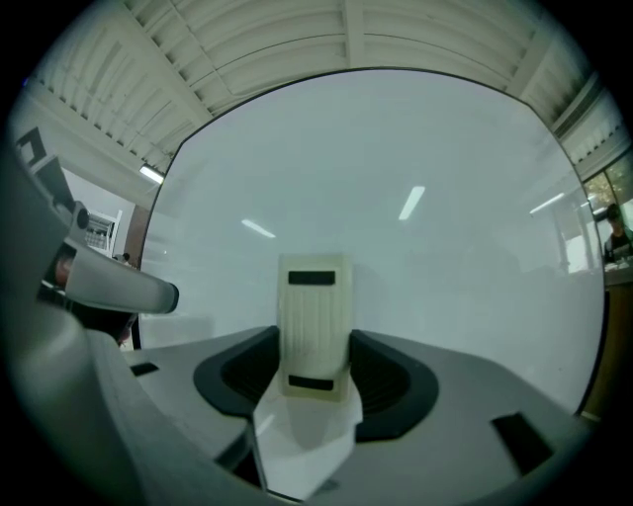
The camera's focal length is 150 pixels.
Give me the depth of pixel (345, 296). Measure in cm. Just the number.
9.3
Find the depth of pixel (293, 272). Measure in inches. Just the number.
3.9
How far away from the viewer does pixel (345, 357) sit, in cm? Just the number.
8.5
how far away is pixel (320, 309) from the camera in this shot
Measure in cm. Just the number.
9.2
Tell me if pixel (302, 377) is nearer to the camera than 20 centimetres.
yes
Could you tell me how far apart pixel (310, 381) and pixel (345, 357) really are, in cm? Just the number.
3.1
